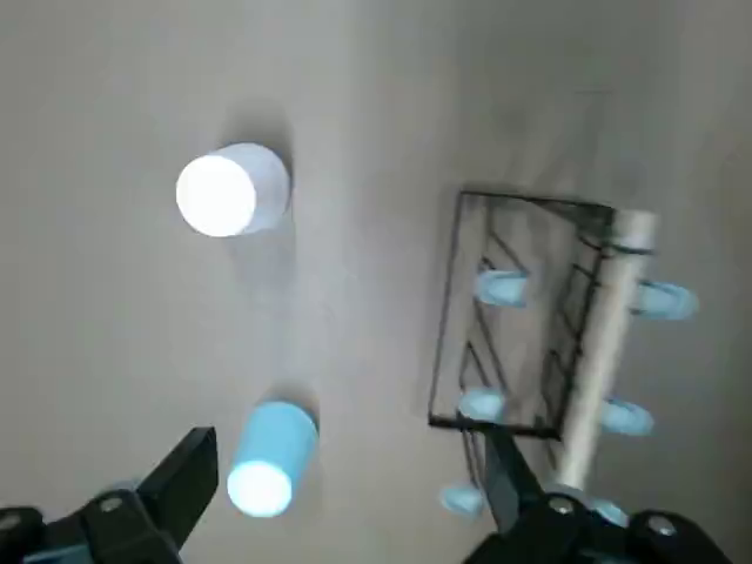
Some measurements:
Measure the blue cup at x=274, y=458 for me, longest side. (in millimetres) Just the number. Answer: 107
Report the depth value at the blue cup at x=274, y=458. (in millimetres) Just the number. Answer: 387
width of the blue cup at x=274, y=458 in millimetres? Just the number. Answer: 65
Farther one, the white cup at x=230, y=190 or the holder at x=554, y=319? Answer: holder
Please compute the straight-line distance between the blue cup at x=274, y=458 and the holder at x=554, y=319. (in millimetres) Just the number. Answer: 283
